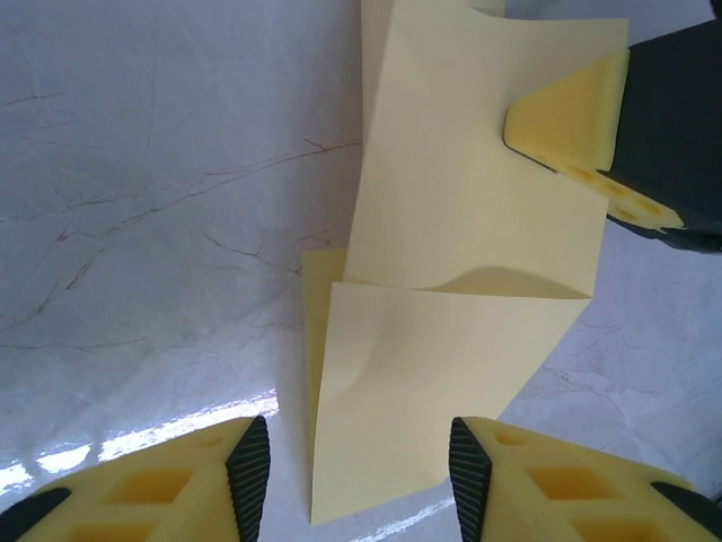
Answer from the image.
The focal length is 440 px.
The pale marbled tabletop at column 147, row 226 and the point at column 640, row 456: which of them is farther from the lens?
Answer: The point at column 640, row 456
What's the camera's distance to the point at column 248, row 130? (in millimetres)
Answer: 128 mm
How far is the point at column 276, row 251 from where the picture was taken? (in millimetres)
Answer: 137 mm
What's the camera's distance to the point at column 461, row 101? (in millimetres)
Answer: 150 mm
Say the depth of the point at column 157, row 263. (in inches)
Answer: 4.7 in
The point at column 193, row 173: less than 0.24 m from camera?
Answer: Yes
